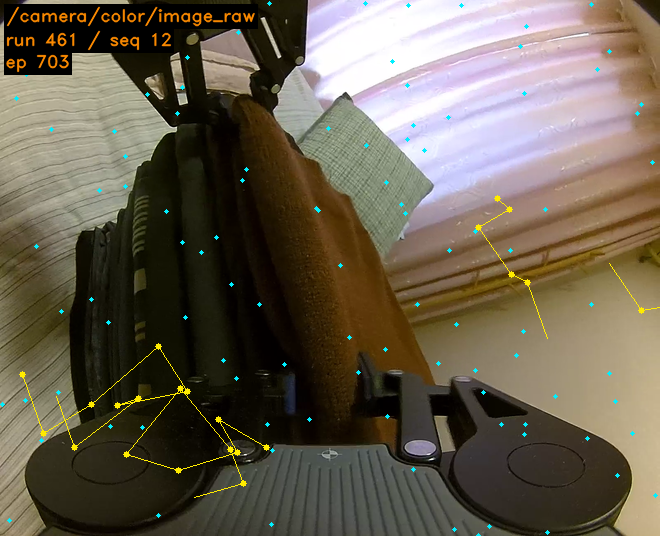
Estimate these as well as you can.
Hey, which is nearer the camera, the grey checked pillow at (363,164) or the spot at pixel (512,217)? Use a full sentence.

Measured from the camera, the closer of the grey checked pillow at (363,164) and the spot at pixel (512,217) is the grey checked pillow at (363,164).

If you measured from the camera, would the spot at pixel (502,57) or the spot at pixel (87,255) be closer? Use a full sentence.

Looking at the spot at pixel (502,57) and the spot at pixel (87,255), the camera sits closer to the spot at pixel (87,255).

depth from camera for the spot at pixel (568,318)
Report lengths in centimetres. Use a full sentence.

Measured from the camera, the spot at pixel (568,318) is 113.5 cm away.

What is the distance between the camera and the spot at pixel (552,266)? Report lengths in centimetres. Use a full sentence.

The camera sees the spot at pixel (552,266) at a depth of 119.0 cm.

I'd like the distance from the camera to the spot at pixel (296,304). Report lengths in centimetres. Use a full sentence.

In this image, the depth of the spot at pixel (296,304) is roughly 10.7 cm.

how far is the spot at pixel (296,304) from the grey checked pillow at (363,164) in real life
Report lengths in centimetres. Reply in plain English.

Straight-line distance, the grey checked pillow at (363,164) to the spot at pixel (296,304): 76.0 cm.

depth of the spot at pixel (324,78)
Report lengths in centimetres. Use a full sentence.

The z-distance from the camera to the spot at pixel (324,78) is 158.5 cm.

